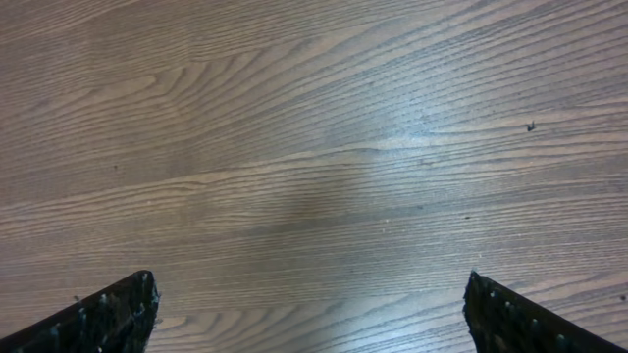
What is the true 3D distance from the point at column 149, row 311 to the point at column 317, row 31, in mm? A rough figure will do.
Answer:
317 mm
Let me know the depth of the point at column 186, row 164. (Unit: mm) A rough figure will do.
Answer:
365 mm
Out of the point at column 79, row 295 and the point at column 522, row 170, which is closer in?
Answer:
the point at column 522, row 170
